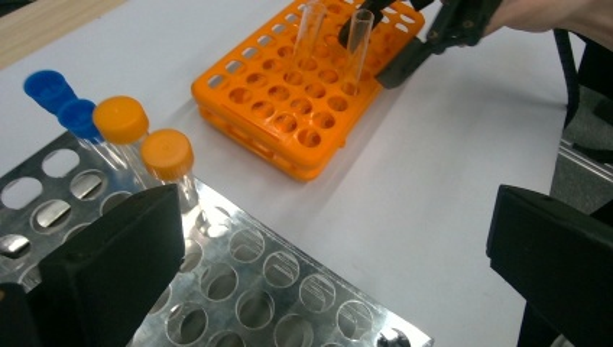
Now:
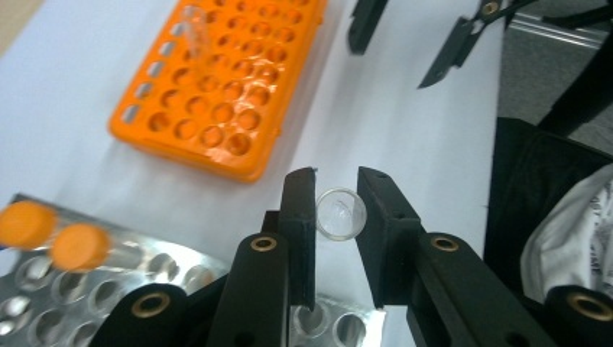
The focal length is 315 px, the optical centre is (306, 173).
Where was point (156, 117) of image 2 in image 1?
[238, 92]
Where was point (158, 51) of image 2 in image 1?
[256, 39]
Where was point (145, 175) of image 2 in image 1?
[201, 145]
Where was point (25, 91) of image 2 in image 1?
[119, 43]
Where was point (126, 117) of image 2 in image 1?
[211, 83]
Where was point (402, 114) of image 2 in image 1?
[457, 167]
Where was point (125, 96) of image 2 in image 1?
[216, 65]
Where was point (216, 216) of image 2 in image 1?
[257, 203]
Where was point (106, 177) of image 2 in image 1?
hidden
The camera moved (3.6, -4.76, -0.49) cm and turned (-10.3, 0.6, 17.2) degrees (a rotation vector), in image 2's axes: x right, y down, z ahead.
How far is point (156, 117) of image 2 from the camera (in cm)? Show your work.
Same point in image 1: (238, 92)
Lens distortion: small
Without the rotation = (238, 92) rotated by (10.3, -0.6, -17.2) degrees = (199, 55)
Parallax in y = 55 − 117 = -62 px
Pixels from centre = 55 − 173 = -118 px
Depth = (focal length × move down − pixels from centre × move ahead) / parallax = (315 × (-4.76) − (-118) × (-0.49)) / (-62) = (-1499.4 − 57.82) / (-62) = -1557.22 / (-62) = 25.1 cm
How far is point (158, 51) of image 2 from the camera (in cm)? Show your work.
Same point in image 1: (256, 39)
Lens distortion: small
Without the rotation = (256, 39) rotated by (10.3, -0.6, -17.2) degrees = (198, -9)
Parallax in y = -9 − 51 = -60 px
Pixels from centre = -9 − 173 = -182 px
Depth = (focal length × move down − pixels from centre × move ahead) / parallax = (315 × (-4.76) − (-182) × (-0.49)) / (-60) = (-1499.4 − 89.18) / (-60) = -1588.58 / (-60) = 26.5 cm
